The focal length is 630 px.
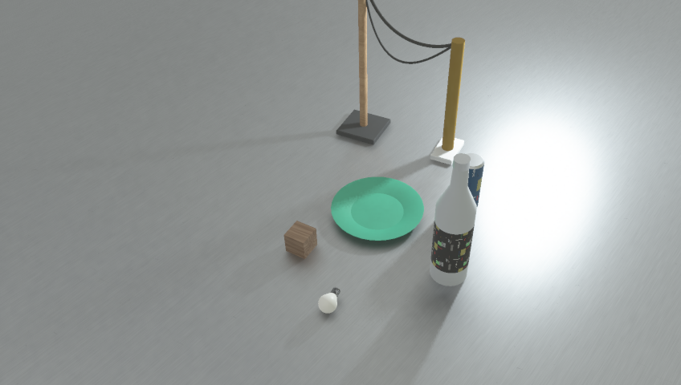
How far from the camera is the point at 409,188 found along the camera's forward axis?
1.482m

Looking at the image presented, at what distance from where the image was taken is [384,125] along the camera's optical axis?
1.672 metres

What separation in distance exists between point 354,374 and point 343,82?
97.3 cm

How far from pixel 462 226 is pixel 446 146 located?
0.443 meters

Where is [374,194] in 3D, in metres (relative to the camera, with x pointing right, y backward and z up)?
(0.080, -1.489, -0.005)

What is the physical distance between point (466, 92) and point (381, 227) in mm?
597

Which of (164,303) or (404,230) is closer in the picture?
(164,303)

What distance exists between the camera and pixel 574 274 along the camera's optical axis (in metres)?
1.295

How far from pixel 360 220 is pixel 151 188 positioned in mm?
519

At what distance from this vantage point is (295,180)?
60.68 inches

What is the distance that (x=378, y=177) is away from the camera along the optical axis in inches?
59.62

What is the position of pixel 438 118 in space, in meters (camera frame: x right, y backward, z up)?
(0.266, -1.714, 0.201)

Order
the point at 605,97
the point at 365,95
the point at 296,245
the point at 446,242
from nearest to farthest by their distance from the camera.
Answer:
the point at 446,242
the point at 296,245
the point at 365,95
the point at 605,97

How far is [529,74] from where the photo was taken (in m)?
1.859

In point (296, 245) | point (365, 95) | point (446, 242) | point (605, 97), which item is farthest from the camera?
point (605, 97)

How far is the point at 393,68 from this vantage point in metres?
1.911

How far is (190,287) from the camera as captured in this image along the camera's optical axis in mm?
1303

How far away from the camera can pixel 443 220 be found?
3.847 ft

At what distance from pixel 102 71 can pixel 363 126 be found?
86.4 cm

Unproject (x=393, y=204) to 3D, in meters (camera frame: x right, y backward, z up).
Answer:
(0.121, -1.463, -0.027)

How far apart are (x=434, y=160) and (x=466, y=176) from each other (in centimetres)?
45.7

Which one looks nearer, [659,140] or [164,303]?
[164,303]

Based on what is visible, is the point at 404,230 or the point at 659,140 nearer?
the point at 404,230
